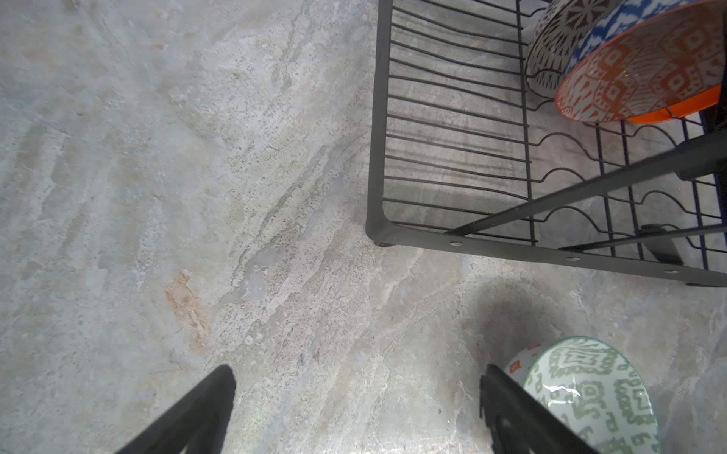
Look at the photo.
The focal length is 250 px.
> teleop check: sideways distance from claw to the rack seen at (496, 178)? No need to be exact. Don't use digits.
right by fourteen centimetres
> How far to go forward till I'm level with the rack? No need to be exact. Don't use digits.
nineteen centimetres
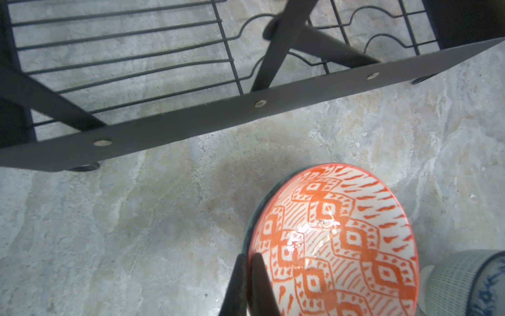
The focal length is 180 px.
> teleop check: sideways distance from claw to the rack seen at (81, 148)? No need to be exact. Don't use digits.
left by nine centimetres
